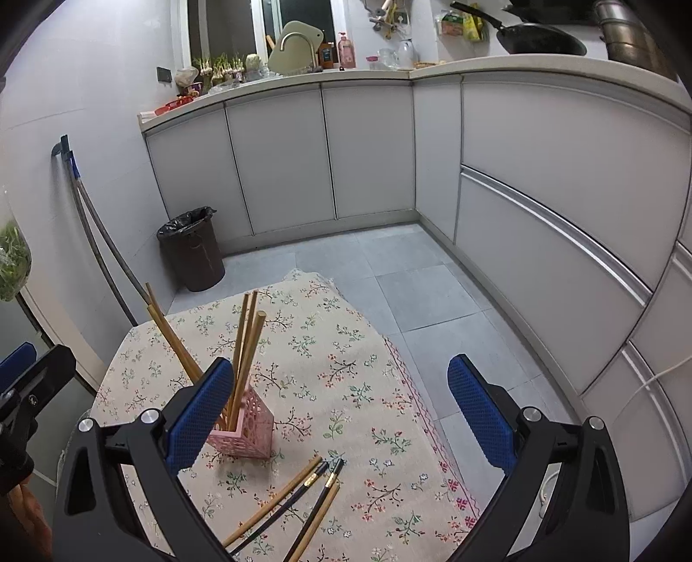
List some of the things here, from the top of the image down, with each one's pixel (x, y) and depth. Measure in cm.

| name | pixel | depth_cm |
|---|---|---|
| brown trash can | [188, 241] | 90.6 |
| wooden chopstick | [249, 350] | 22.0 |
| wooden chopstick | [237, 362] | 23.7 |
| floral tablecloth | [334, 387] | 36.8 |
| pink pen holder | [251, 438] | 25.1 |

